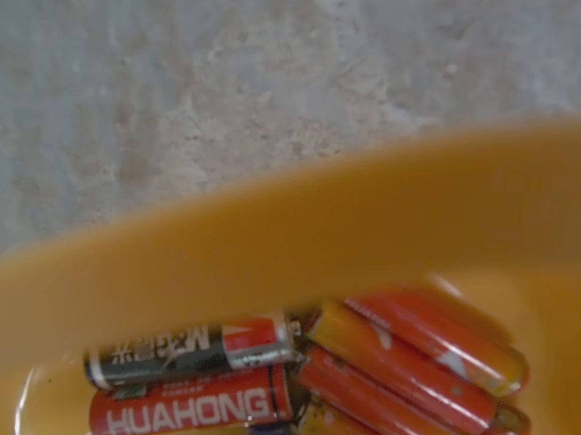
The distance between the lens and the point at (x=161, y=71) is 0.075 meters.
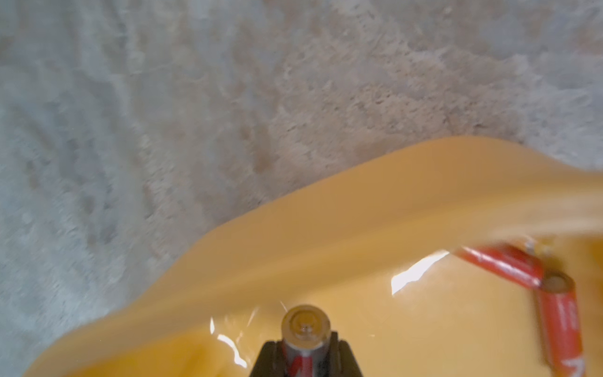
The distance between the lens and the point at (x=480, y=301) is 0.110 meters.
